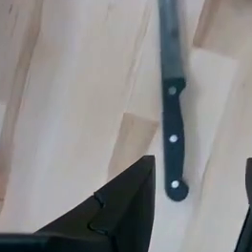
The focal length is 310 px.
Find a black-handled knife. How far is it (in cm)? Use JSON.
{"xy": [171, 126], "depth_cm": 25.9}
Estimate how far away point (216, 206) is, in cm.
28.5
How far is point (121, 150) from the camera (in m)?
0.269
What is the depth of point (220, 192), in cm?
28.3
